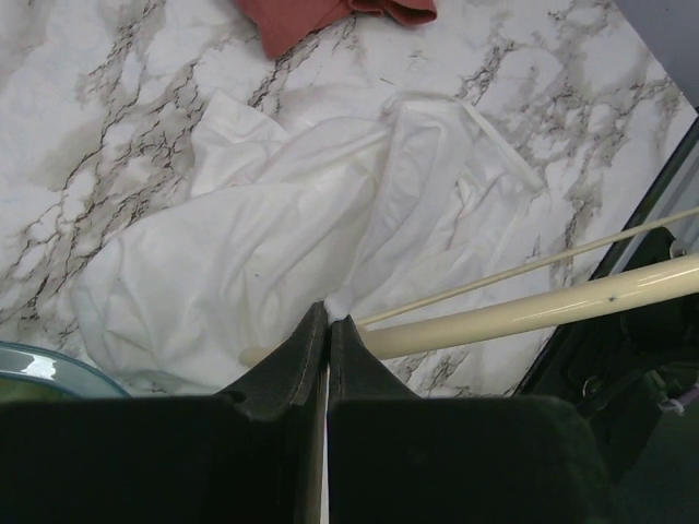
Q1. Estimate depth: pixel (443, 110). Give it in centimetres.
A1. It's about 33.6 centimetres away.

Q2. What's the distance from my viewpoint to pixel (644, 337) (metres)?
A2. 0.369 metres or so.

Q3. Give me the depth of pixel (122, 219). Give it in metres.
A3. The camera is 0.273 metres from pixel (122, 219).

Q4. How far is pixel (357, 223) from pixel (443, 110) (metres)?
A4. Straight line: 0.117 metres.

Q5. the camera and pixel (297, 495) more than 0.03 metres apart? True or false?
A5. True

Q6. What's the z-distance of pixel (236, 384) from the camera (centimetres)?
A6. Depth: 8.7 centimetres.

